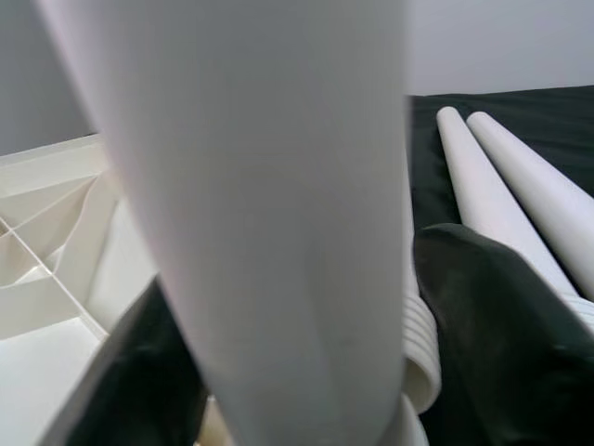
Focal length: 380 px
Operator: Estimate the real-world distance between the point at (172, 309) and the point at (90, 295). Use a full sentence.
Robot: The vector from the point at (172, 309) to the point at (90, 295) has a length of 21.0 cm.
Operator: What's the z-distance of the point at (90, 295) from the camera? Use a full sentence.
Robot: In camera coordinates, the point at (90, 295) has a depth of 23.6 cm.
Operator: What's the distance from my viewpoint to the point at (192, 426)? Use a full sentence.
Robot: The z-distance from the camera to the point at (192, 426) is 6.0 cm.
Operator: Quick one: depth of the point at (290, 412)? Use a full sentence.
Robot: The camera is separated from the point at (290, 412) by 6.2 cm.
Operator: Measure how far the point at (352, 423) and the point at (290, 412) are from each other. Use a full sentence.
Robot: The segment joining the point at (352, 423) and the point at (290, 412) has a length of 1.1 cm.
